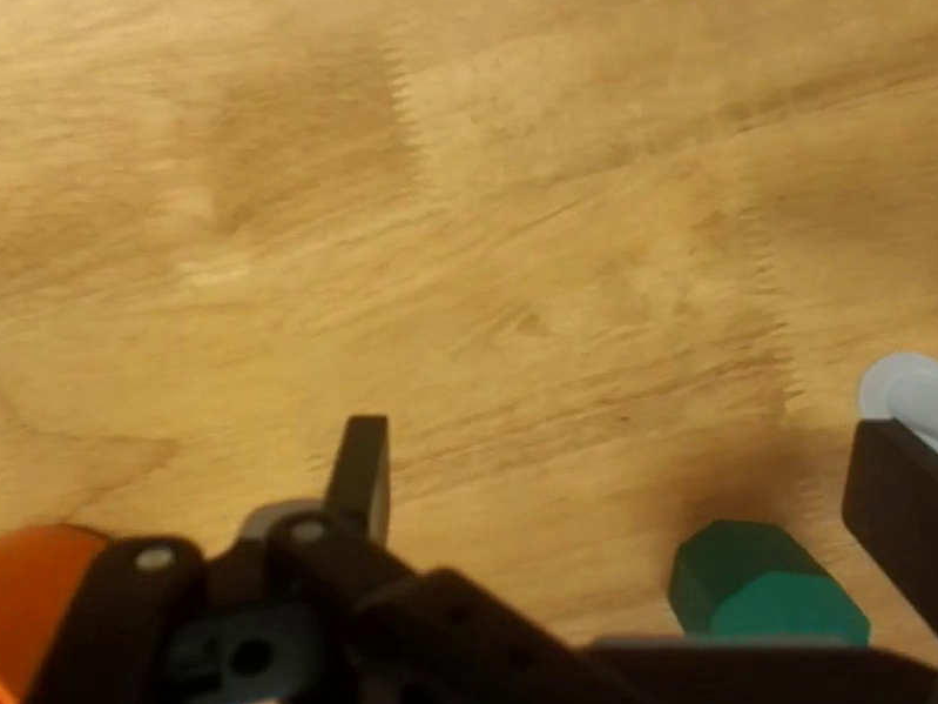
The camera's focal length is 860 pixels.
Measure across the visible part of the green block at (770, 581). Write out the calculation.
Physical size ~ 4.3 cm
Opposite edges: (671, 579), (839, 584)
Apparent size = sqrt((839 - 671)**2 + (584 - 579)**2) = 168 px
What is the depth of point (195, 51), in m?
0.228
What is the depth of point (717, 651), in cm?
9.5
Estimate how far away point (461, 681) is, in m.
0.082
